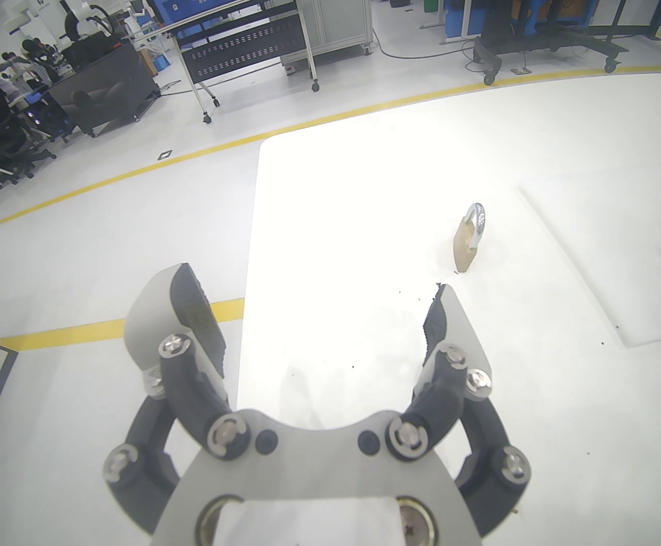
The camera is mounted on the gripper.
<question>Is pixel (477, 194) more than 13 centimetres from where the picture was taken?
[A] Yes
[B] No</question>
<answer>[A] Yes</answer>
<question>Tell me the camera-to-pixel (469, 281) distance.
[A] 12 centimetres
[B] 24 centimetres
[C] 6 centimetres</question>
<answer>[B] 24 centimetres</answer>
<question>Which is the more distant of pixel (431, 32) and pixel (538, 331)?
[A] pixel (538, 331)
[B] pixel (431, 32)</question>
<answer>[B] pixel (431, 32)</answer>
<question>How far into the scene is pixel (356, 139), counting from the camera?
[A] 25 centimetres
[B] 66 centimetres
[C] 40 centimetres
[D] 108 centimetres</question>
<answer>[C] 40 centimetres</answer>
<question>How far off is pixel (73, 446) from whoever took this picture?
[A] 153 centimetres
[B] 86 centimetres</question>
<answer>[B] 86 centimetres</answer>
